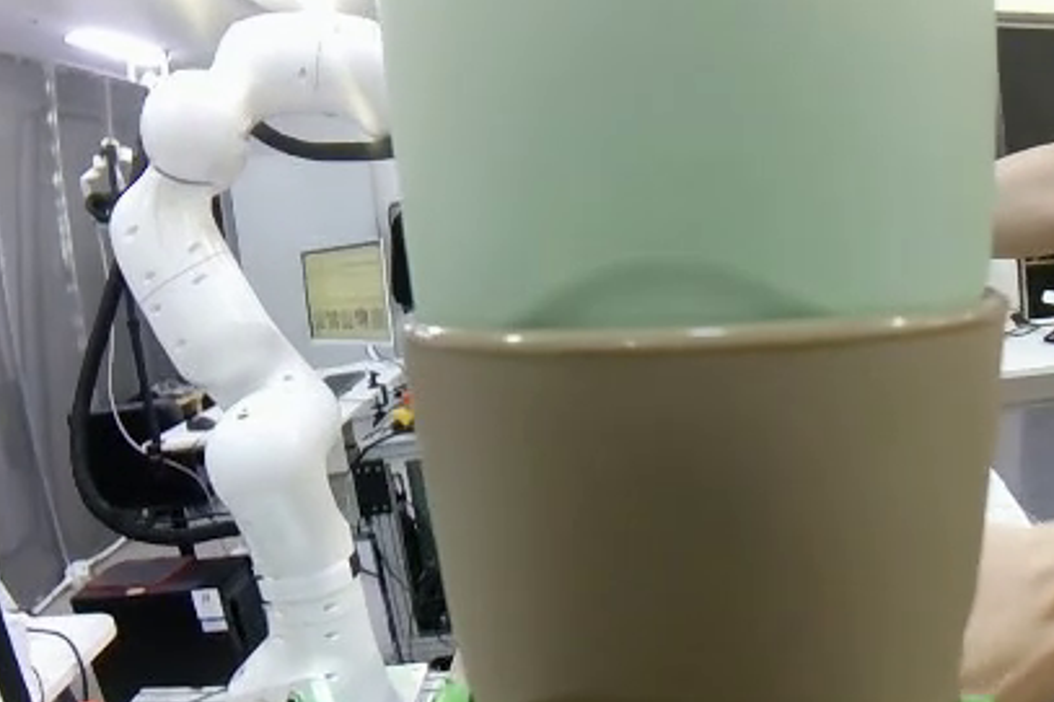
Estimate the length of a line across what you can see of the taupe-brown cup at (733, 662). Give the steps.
True span ≈ 6.1 cm
Endpoints: (470, 678), (959, 650)
Span in the image = √((959 - 470)² + (678 - 650)²) = 490 px
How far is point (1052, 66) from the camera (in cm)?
592.9
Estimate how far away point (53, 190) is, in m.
3.688
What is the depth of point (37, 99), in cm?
349.3
